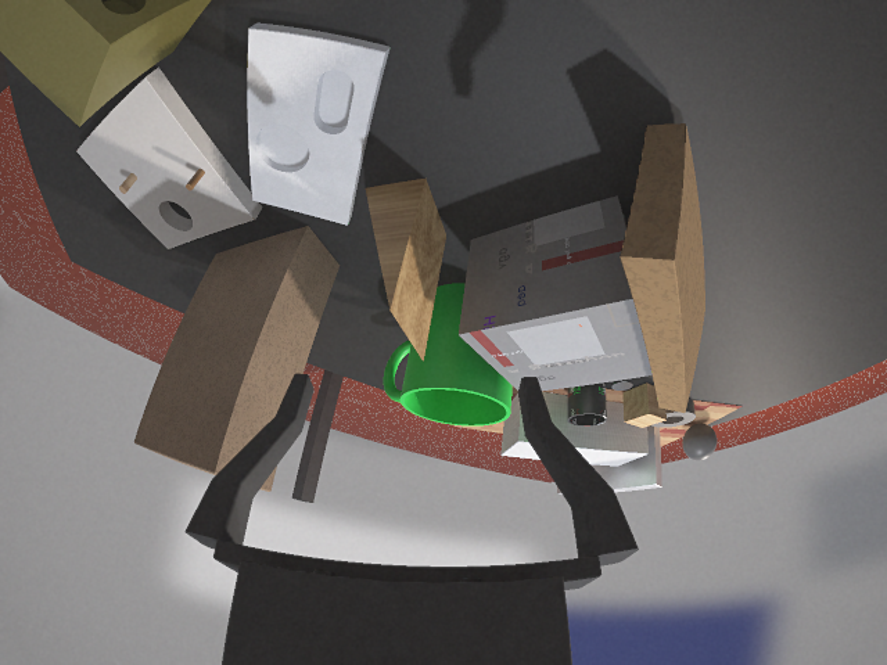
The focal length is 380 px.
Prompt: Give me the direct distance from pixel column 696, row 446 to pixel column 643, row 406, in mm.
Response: About 183 mm

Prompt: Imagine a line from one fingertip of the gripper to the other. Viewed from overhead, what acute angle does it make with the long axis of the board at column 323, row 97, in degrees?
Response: About 72 degrees

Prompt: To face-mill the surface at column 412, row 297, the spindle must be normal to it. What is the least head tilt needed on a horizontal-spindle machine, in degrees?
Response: About 0 degrees

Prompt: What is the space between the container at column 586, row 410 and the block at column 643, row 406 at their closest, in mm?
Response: About 26 mm

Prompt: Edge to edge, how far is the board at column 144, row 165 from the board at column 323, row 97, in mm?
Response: About 6 mm

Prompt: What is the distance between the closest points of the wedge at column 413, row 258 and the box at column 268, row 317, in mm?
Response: About 53 mm

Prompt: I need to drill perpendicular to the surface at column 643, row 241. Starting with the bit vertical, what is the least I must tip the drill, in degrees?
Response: About 90 degrees

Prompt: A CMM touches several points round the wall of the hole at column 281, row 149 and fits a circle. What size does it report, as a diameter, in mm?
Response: About 34 mm

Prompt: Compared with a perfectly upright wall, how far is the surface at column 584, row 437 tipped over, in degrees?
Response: About 0 degrees

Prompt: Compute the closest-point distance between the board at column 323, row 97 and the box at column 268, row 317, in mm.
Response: About 20 mm

